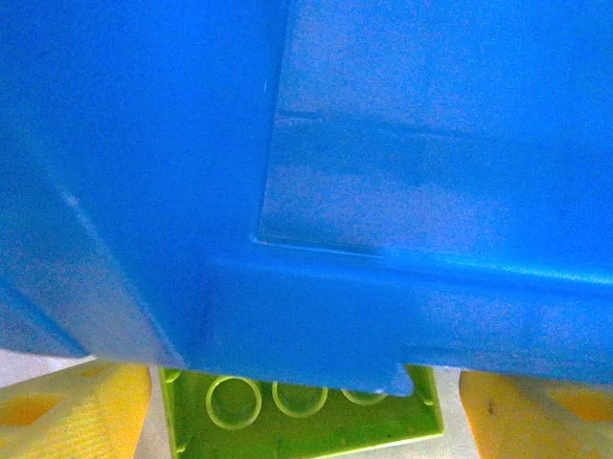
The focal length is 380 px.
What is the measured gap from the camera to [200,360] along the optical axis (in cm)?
5.6

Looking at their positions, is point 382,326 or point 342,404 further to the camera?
point 342,404

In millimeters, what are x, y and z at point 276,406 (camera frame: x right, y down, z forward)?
(-6, 46, 97)

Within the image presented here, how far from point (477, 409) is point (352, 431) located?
0.030m

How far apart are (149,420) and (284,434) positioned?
0.133ft

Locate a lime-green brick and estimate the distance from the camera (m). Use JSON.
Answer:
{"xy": [296, 421], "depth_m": 0.097}

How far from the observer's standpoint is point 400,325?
0.053m

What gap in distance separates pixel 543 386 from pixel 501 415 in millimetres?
12

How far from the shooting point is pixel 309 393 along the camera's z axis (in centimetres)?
9.7

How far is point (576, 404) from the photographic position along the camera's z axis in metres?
0.069

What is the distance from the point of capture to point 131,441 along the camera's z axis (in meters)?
0.085

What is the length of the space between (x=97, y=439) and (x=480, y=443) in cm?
8.1

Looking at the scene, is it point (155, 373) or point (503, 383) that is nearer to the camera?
point (503, 383)

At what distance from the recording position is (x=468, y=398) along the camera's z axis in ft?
0.294

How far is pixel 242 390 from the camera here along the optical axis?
0.319 feet

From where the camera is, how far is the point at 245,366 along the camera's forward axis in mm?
56

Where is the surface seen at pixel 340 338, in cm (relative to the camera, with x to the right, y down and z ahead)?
(0.6, 1.5, 5.4)

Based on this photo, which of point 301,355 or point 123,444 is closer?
point 301,355
